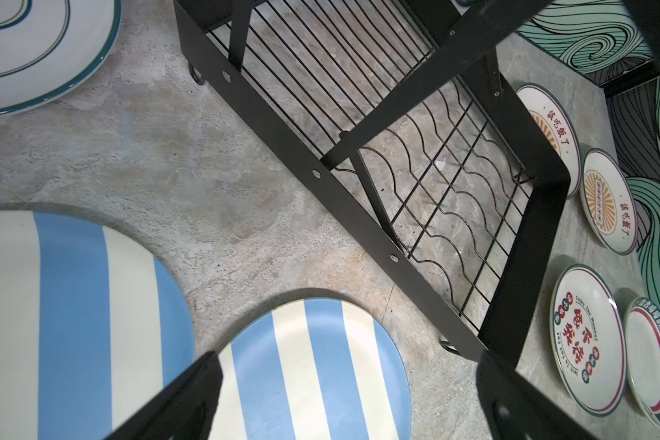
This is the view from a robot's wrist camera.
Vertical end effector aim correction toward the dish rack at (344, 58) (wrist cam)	up
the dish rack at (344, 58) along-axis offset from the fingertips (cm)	29.1
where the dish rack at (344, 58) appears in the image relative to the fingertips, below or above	above
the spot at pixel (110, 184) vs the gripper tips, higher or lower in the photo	higher
